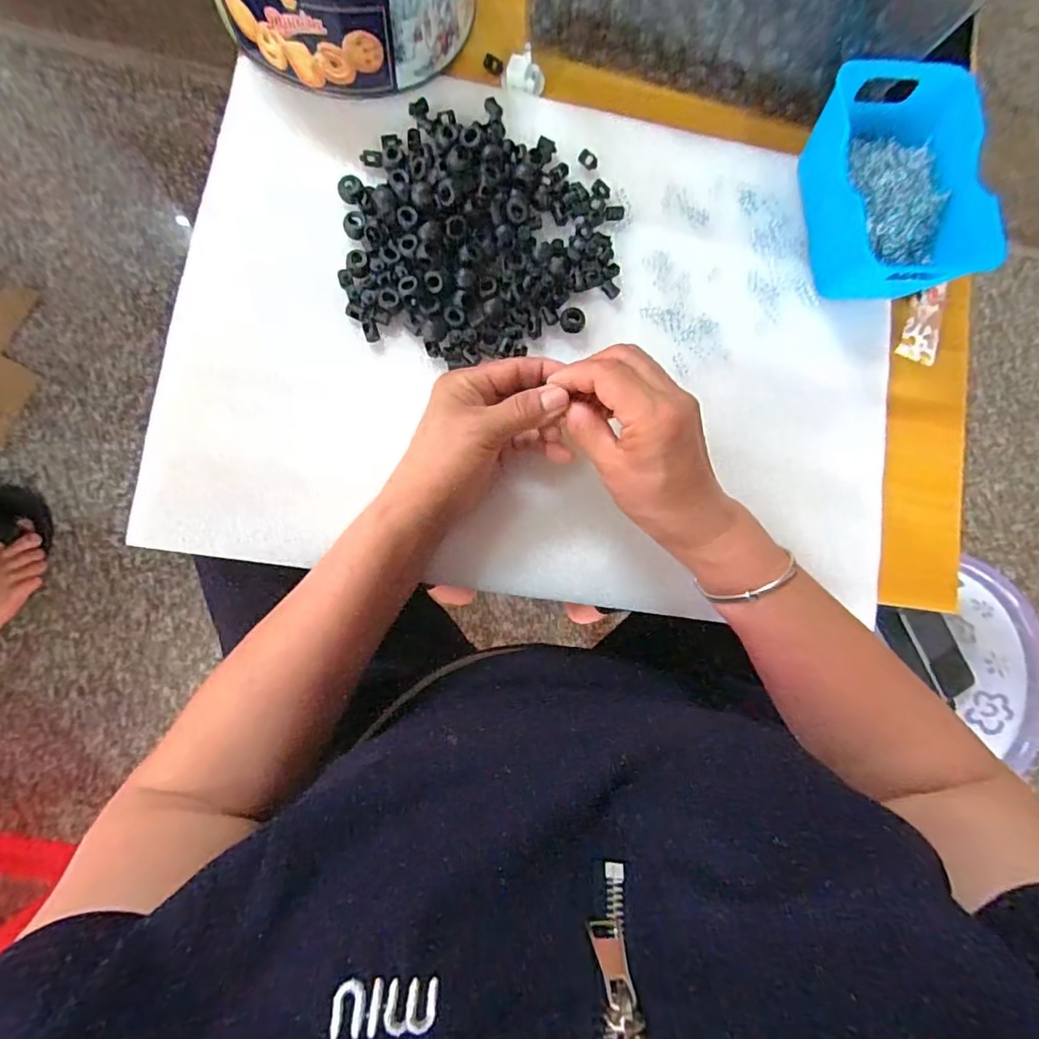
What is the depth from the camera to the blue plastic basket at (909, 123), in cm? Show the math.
Edges: (898, 60), (898, 299)
Real size across the line of sight: about 17.4 cm
Apparent size = 299 - 60 = 239 px
Focal length: about 530 px
Distance = focal length * real size / apparent size = 530 * 17.4 / 239 = 38.6 cm
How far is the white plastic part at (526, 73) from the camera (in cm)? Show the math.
Edges: (529, 43), (529, 94)
Real size across the line of sight: about 3.9 cm
Apparent size = 94 - 43 = 51 px
Distance = focal length * real size / apparent size = 530 * 3.9 / 51 = 40.5 cm
